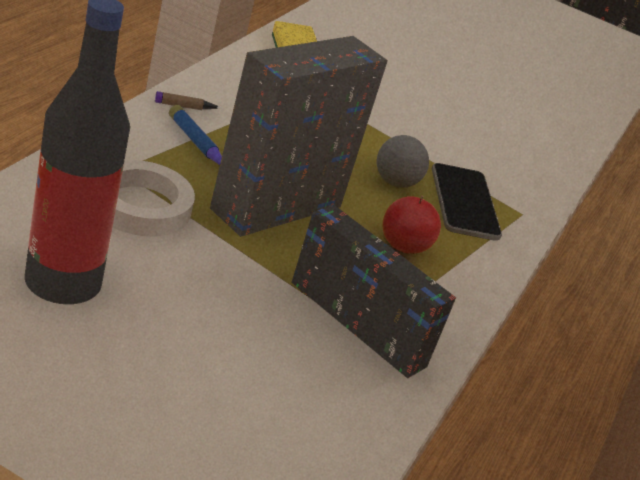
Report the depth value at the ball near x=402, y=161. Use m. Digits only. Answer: 1.36
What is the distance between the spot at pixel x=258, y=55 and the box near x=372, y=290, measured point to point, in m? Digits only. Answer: 0.27
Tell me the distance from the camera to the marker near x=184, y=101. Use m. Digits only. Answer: 1.42
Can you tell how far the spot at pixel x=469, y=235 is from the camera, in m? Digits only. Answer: 1.35
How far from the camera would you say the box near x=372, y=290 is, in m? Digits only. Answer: 1.10
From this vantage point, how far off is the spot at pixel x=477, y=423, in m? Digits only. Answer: 2.04
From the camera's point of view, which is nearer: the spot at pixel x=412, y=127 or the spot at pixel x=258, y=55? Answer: spot at pixel x=258, y=55
